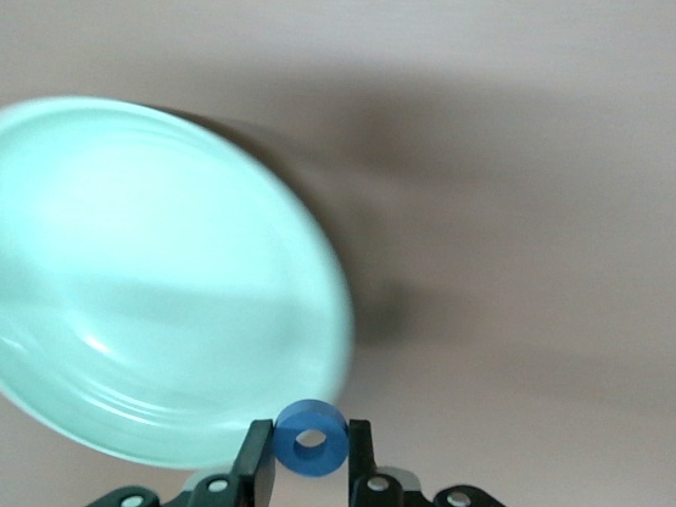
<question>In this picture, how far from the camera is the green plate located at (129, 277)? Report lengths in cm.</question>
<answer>24.2 cm</answer>
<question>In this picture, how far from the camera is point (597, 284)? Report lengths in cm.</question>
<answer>22.1 cm</answer>
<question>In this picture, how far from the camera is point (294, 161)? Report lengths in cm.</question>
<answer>21.2 cm</answer>
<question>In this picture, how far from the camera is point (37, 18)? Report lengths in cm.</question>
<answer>19.8 cm</answer>
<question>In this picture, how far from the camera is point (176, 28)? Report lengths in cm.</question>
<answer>19.4 cm</answer>
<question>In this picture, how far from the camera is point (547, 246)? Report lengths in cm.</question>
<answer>21.6 cm</answer>
